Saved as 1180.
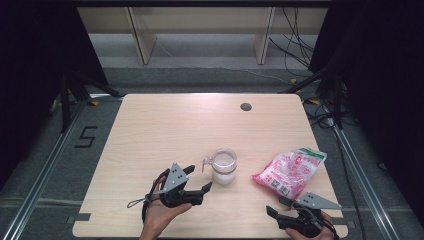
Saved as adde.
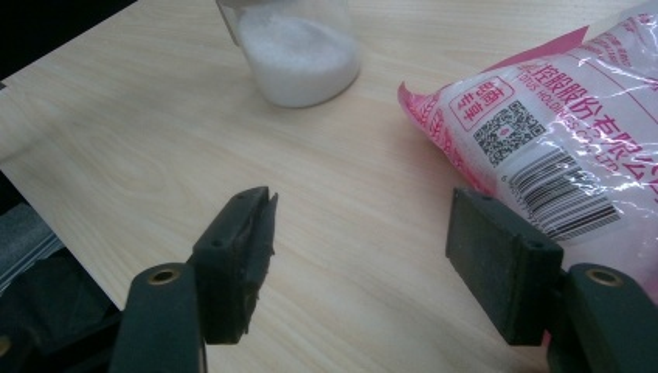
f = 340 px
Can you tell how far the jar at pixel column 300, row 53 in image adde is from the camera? ~8.4 inches
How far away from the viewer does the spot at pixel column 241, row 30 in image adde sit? ~8.3 inches
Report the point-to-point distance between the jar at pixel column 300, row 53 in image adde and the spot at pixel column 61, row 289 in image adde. ~11.1 inches
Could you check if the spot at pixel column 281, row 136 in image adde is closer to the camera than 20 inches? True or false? true
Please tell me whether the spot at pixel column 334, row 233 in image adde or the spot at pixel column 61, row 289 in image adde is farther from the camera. the spot at pixel column 61, row 289 in image adde
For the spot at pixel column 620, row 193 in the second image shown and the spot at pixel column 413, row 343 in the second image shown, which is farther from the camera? the spot at pixel column 413, row 343 in the second image shown
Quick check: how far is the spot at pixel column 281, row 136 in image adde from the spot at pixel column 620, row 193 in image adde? ~7.1 inches
